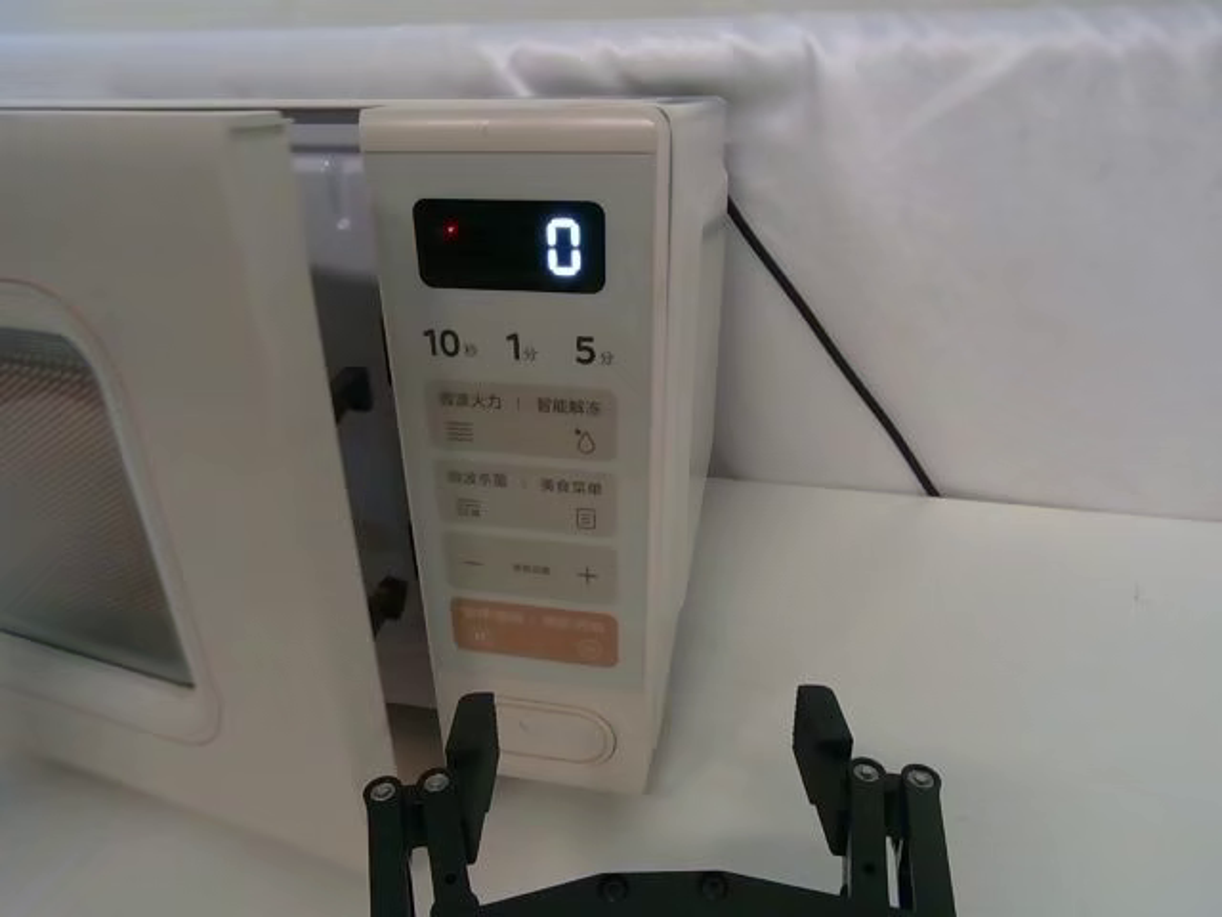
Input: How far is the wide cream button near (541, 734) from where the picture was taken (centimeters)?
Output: 28.0 cm, roughly.
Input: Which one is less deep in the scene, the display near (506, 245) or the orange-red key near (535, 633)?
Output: the display
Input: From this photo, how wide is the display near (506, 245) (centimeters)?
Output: Probably around 2.3 cm.
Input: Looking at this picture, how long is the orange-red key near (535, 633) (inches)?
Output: Around 2.3 in long.
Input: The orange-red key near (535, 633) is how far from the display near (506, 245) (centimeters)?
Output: approx 13.0 cm
